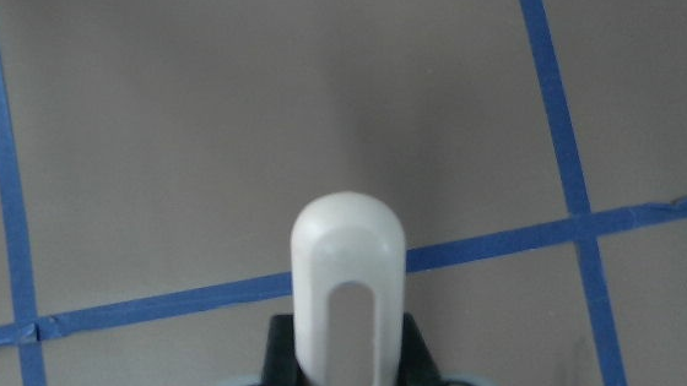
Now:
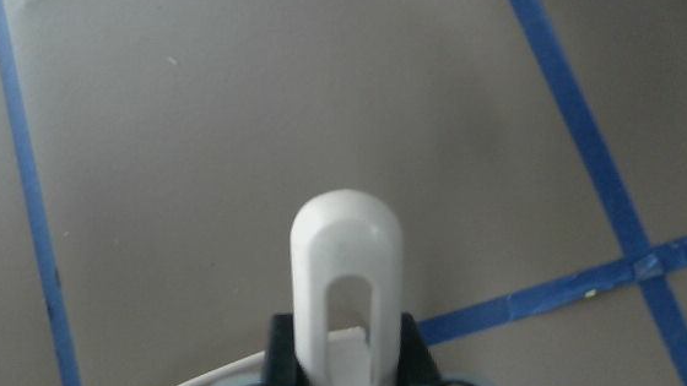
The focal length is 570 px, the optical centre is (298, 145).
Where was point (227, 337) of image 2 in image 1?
out of view
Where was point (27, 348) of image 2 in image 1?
out of view
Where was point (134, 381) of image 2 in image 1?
out of view
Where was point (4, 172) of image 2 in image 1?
out of view
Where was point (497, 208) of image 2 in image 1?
out of view
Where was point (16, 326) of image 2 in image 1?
out of view
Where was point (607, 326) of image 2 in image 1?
out of view
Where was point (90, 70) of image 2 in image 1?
out of view
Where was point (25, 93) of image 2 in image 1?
out of view
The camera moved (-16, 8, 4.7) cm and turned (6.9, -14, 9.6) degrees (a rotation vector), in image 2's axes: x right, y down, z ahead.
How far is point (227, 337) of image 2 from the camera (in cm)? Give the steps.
Same point in image 1: out of view, so can't triangulate
Estimated depth ≈ 24.5 cm
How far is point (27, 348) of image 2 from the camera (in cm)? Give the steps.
Same point in image 1: out of view, so can't triangulate
Estimated depth ≈ 27.2 cm
